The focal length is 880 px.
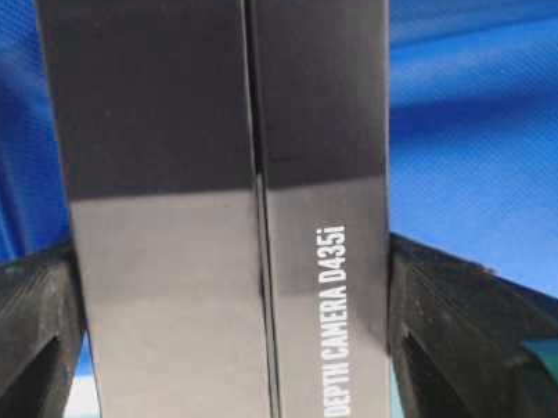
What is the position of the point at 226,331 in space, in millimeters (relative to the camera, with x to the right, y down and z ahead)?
(-9, 21, 152)

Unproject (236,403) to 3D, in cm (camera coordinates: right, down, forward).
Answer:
(-0.8, 3.5, 15.6)

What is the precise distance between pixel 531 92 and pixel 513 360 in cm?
14.7

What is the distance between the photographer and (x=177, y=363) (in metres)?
0.152

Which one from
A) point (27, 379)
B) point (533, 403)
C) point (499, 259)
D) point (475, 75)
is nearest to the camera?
point (533, 403)

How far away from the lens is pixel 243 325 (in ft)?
0.497

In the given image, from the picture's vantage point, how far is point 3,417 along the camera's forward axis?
128 mm

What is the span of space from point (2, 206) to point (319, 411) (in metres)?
0.101

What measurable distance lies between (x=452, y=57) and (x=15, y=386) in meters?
0.146

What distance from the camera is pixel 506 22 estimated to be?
0.232 metres

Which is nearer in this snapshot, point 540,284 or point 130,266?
point 130,266

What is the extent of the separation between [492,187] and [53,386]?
148 millimetres

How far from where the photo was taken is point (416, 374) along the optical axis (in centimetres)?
14.6

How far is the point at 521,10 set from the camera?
23.1 centimetres

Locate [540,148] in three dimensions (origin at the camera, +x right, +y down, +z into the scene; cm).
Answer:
(7.2, -1.7, 24.8)

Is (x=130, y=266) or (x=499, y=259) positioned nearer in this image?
(x=130, y=266)

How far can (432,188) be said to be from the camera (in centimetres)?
24.7

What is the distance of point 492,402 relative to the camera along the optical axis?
118 mm

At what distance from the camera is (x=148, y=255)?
0.145 meters

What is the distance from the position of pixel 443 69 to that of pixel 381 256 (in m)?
0.099

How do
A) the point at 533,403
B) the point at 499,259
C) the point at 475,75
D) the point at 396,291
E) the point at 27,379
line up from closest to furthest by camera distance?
the point at 533,403, the point at 27,379, the point at 396,291, the point at 475,75, the point at 499,259

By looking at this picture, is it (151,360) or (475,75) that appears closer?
(151,360)

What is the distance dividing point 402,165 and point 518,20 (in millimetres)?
48
